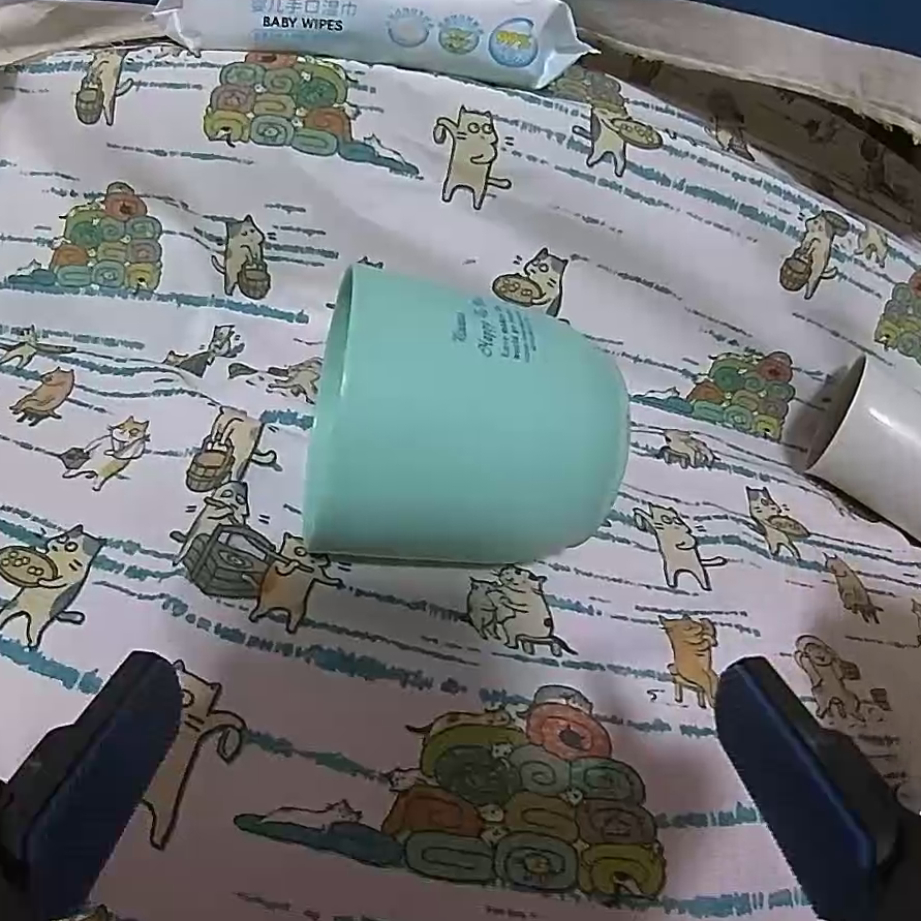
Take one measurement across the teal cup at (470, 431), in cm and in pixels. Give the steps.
Actual size: about 8.3 cm
Endpoints: (445, 565), (496, 298)
Size in the image = sqrt((496 - 445)^2 + (565 - 298)^2) = 272 px
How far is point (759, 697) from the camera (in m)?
0.091
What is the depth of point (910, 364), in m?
0.329
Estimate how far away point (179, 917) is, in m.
0.107
